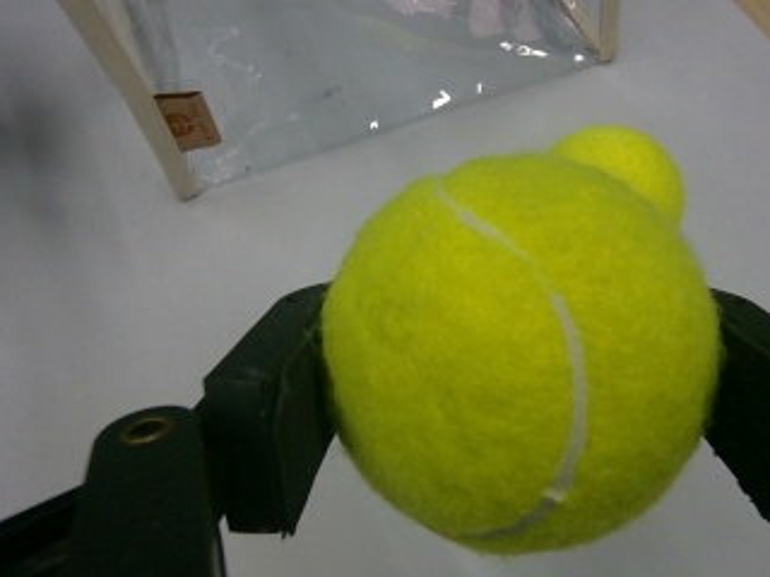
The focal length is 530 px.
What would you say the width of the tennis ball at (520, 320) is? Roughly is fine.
6 cm
